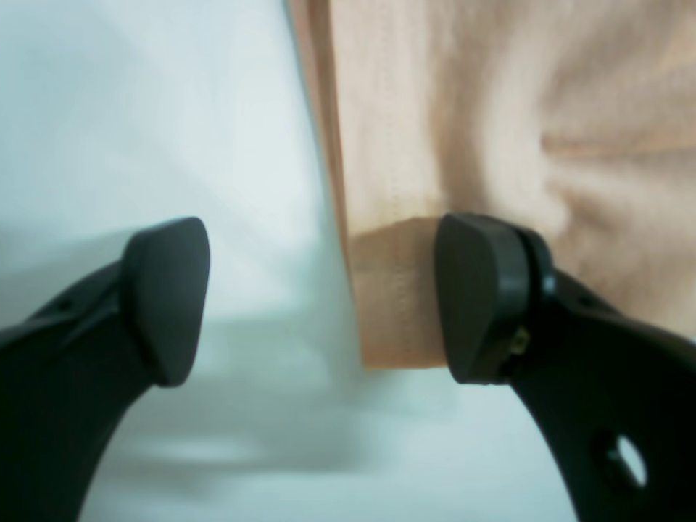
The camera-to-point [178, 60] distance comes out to 13.1 cm.
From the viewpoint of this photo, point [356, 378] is 14.0 cm away.
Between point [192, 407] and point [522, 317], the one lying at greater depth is point [192, 407].
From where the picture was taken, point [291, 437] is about 15.2 cm away.
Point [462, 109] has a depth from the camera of 12.1 cm.
